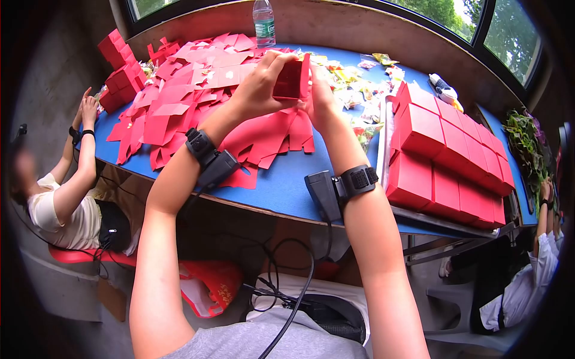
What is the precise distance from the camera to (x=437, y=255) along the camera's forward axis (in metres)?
0.879

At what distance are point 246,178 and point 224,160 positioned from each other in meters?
0.051

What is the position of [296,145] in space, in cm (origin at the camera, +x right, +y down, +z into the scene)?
(1.1, -4.4, 32.8)

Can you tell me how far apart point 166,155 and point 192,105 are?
116 mm

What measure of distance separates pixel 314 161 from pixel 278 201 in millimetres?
94

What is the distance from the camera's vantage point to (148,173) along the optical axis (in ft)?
1.008

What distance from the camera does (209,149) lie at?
0.266m

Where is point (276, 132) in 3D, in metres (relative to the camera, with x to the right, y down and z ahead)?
(-0.025, -0.068, 0.326)

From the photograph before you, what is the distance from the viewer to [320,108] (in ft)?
0.859

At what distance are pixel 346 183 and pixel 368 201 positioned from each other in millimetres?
38

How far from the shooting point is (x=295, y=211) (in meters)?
0.274

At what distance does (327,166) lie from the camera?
0.314 meters

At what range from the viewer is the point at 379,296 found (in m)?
0.171

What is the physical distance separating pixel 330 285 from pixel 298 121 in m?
0.457

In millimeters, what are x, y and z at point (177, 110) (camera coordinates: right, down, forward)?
(-238, -125, 322)

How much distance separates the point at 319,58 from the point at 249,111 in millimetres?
344

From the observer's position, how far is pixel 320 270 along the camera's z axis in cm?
53.6

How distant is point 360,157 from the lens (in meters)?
0.237
